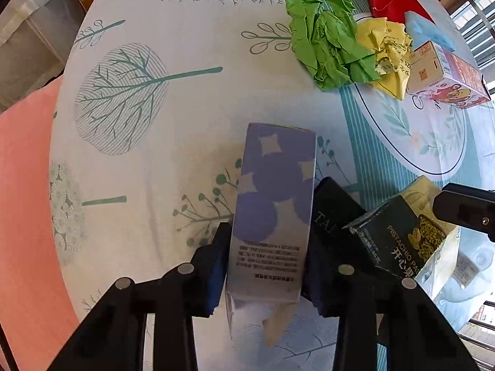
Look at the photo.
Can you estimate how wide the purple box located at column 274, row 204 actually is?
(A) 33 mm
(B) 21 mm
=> A
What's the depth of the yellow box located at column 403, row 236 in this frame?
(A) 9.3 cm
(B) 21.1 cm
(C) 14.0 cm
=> A
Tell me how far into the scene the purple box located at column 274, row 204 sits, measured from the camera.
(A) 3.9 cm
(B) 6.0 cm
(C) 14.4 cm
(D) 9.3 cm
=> D
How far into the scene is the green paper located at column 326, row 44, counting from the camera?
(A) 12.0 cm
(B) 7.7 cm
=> A
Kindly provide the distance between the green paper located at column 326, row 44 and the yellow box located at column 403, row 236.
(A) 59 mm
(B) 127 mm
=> B
